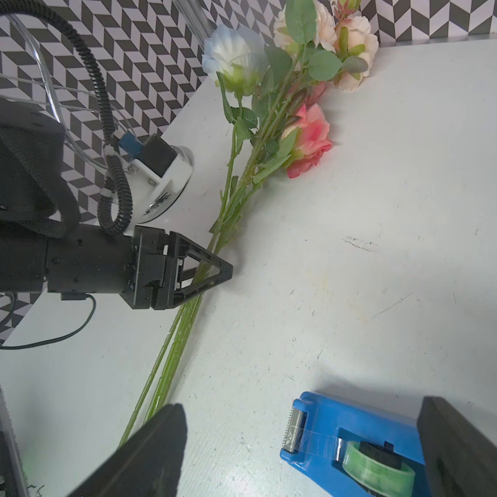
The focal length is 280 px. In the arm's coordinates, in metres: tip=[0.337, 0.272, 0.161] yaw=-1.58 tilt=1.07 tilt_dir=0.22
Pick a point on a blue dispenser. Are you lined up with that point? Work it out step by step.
Blue dispenser: at (329, 423)
Where the gripper would land if lowered vertically: (351, 430)
Error right in the image ≈ -0.017 m
Error up in the image ≈ 0.004 m
Image right, in the arm's axes = (cos(yaw), sin(yaw)) = (cos(-1.58), sin(-1.58)) = (-0.009, -1.000)
Image up, in the arm's axes = (-sin(yaw), cos(yaw)) = (1.000, -0.009)
Move = error right × image right + error up × image up = -0.017 × (-0.009, -1.000) + 0.004 × (1.000, -0.009) = (0.004, 0.017) m
New position = tip + move = (0.337, 0.272) + (0.004, 0.017) = (0.341, 0.289) m
Distance to move = √(0.004² + 0.017²) = 0.017 m
Lined up (within 0.02 m)? 0.017 < 0.02, so yes
